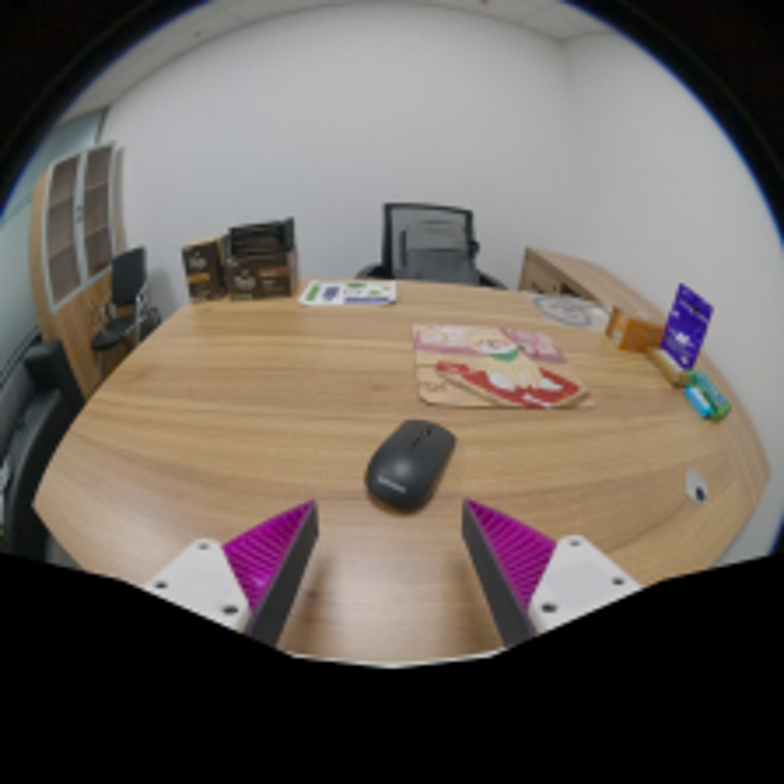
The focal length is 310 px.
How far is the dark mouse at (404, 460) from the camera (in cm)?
26.2
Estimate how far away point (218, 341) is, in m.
0.462
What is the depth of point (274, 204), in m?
1.486
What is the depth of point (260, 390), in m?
0.366
